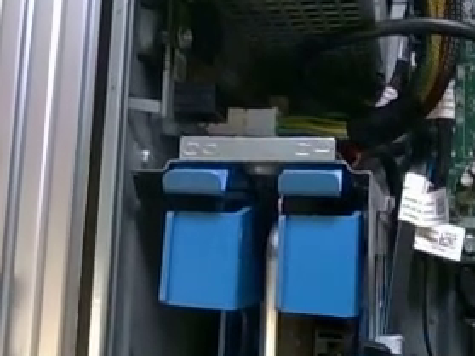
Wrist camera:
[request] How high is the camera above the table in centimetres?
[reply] 33.7
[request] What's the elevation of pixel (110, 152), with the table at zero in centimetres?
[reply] 17.2
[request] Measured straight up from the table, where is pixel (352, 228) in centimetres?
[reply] 15.7
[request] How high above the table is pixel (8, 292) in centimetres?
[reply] 0.0
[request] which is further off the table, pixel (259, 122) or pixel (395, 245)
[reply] pixel (259, 122)
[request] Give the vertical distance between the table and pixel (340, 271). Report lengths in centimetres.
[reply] 15.7
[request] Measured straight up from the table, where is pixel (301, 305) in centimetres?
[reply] 15.8
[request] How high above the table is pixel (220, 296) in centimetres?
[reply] 15.8
